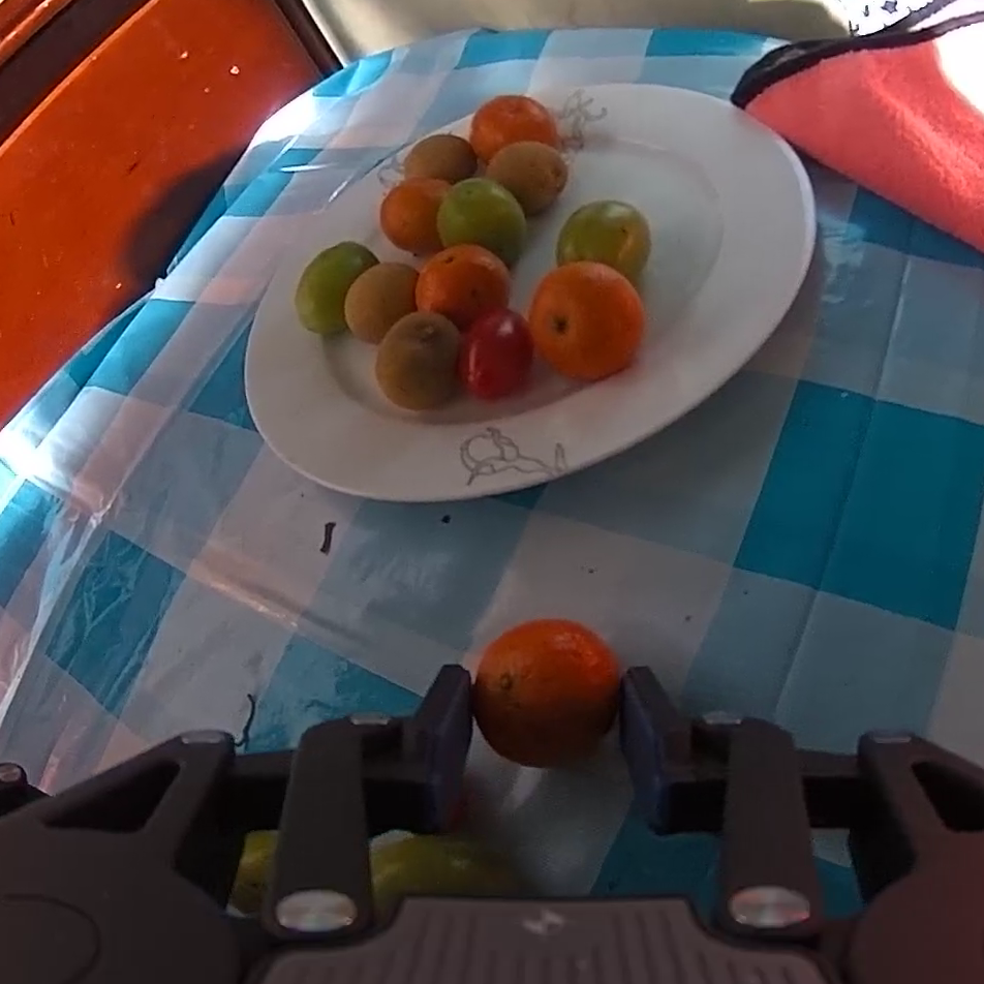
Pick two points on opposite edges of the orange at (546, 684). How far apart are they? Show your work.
True size: about 2.7 cm
Edges: (546, 619), (546, 766)
Size in the image = 766 - 619 = 147 px
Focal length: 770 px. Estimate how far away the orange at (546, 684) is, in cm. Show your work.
Depth = focal length * true size / size in the image = 770 * 2.7 / 147 = 14.1 cm
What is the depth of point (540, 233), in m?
0.26
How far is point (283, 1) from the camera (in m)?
0.38
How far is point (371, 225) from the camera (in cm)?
29.3
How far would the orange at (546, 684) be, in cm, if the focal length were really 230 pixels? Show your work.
Depth = focal length * true size / size in the image = 230 * 2.7 / 147 = 4.2 cm
